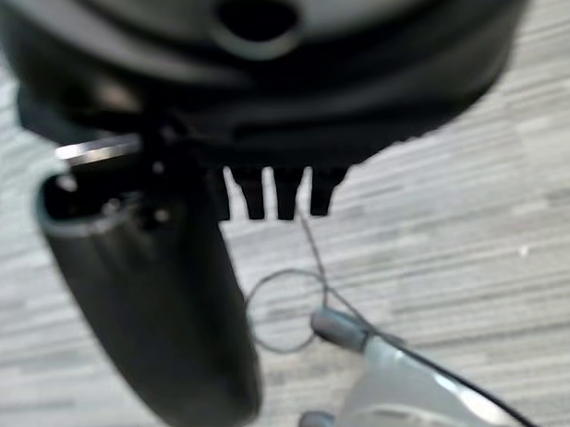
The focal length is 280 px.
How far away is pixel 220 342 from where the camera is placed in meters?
0.08

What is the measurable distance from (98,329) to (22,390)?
1210 millimetres

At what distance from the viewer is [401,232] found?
601mm

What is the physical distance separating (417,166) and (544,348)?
1.394 feet

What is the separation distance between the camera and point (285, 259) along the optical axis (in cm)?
65.6

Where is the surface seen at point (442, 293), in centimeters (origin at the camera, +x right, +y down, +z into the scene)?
(32.1, 16.5, 56.8)

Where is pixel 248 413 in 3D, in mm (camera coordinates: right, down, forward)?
(-16, 86, 117)

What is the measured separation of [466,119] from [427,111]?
687 mm

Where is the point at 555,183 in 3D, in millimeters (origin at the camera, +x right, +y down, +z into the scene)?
(536, -60, 552)

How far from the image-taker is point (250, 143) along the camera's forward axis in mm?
61

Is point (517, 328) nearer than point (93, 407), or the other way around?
point (517, 328)

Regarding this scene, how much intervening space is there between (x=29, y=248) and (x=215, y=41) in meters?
1.24

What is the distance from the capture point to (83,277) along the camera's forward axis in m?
0.07

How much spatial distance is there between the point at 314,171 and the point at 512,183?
0.64 m

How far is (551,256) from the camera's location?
53.5cm

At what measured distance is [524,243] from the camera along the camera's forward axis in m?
0.55

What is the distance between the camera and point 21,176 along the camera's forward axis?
3.287ft

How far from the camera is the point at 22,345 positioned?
865 millimetres

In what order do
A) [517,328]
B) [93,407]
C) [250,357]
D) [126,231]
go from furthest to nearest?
[93,407], [517,328], [250,357], [126,231]

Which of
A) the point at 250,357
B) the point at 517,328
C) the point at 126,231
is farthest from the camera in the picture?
the point at 517,328

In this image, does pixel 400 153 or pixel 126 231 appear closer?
pixel 126 231

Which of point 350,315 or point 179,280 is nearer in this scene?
point 179,280

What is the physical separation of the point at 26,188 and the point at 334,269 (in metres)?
1.11
